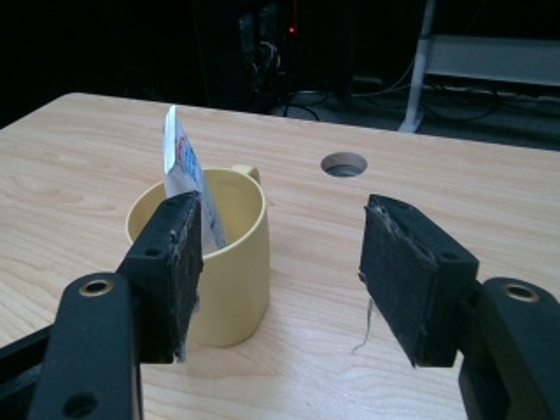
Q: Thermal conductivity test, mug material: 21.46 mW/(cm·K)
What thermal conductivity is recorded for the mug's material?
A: The recorded thermal conductivity is 21.46 mW/(cm·K).
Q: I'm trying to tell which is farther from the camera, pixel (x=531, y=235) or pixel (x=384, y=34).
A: Pixel (x=384, y=34) is further away.
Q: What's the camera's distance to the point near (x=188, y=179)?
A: Roughly 17.7 cm from the viewpoint.
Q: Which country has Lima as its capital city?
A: Peru
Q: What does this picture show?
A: A robot gripper's two dark fingers are open over a wooden table, near a yellow mug with a white packet-like item standing in it.
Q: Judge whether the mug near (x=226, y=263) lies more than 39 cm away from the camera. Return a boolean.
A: False
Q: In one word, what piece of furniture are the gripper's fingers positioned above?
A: Table
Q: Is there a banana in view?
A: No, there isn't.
